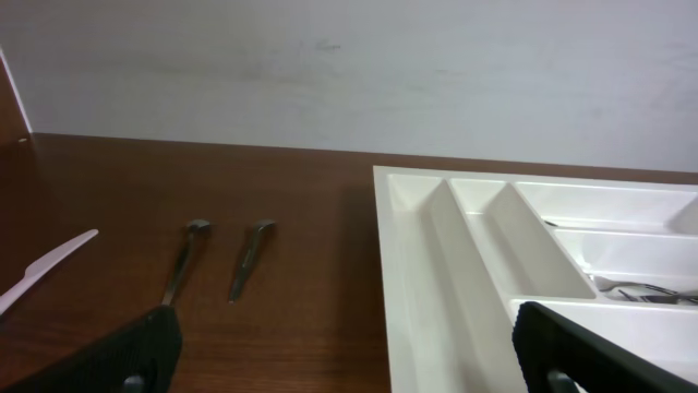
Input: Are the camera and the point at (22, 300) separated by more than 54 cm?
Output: No
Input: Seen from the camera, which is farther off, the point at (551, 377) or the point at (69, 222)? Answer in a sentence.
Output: Between the point at (551, 377) and the point at (69, 222), the greater distance from the camera belongs to the point at (69, 222).
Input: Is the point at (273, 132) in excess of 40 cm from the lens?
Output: Yes
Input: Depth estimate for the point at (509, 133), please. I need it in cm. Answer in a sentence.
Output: The point at (509, 133) has a depth from the camera of 61.4 cm.
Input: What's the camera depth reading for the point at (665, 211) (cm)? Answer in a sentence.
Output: The distance between the lens and the point at (665, 211) is 46.1 cm.
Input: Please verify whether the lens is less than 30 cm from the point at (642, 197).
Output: No
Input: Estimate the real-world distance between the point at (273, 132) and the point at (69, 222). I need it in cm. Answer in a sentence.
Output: The direct distance between the point at (273, 132) and the point at (69, 222) works out to 31.5 cm.
